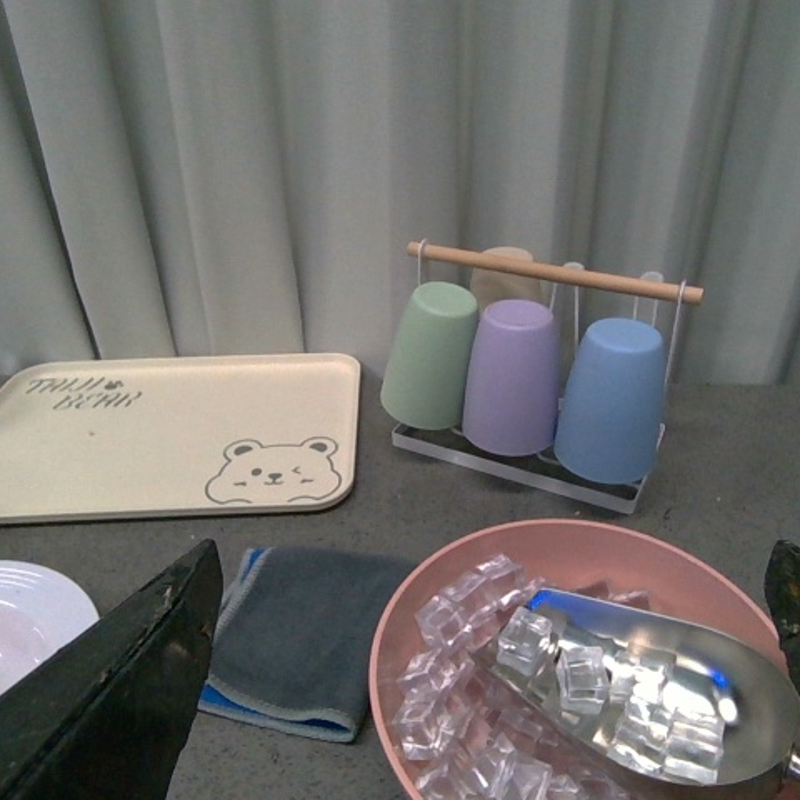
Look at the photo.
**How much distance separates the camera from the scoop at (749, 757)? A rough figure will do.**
27 cm

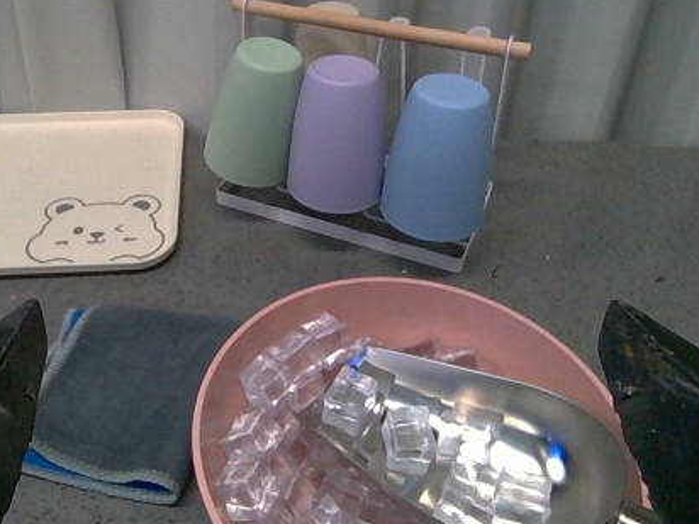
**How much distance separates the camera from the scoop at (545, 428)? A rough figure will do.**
30 cm

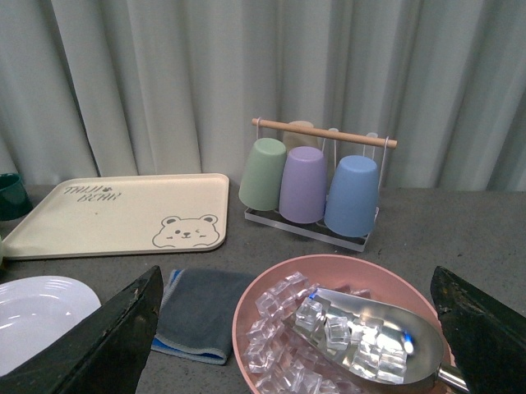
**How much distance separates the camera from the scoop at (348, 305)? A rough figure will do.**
34 cm

